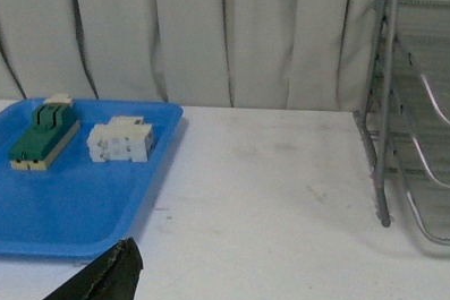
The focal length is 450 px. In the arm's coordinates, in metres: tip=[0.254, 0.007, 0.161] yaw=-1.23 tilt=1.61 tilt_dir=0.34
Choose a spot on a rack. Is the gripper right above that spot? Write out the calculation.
Rack: at (383, 97)
Going straight down, the gripper lands: below the picture
Gap right in the picture ≈ 0.120 m
Gap up in the picture ≈ 0.404 m
Picture right, in the arm's axes = (cos(yaw), sin(yaw)) = (cos(-1.23), sin(-1.23)) = (0.334, -0.942)
Picture up, in the arm's axes = (-sin(yaw), cos(yaw)) = (0.942, 0.334)
Move = gap right × picture right + gap up × picture up = 0.120 × (0.334, -0.942) + 0.404 × (0.942, 0.334) = (0.421, 0.022) m
New position = tip + move = (0.254, 0.007) + (0.421, 0.022) = (0.675, 0.029) m
Distance to move = √(0.421² + 0.022²) = 0.422 m
Lined up (within 0.02 m)? 0.422 ≥ 0.02, so no
